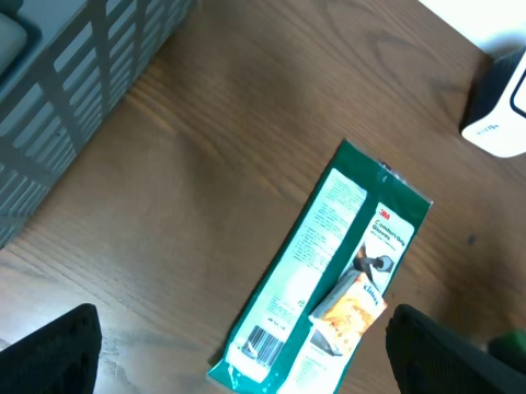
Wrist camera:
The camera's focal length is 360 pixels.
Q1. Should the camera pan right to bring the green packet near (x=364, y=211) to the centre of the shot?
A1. yes

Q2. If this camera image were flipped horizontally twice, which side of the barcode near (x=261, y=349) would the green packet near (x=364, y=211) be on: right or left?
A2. right

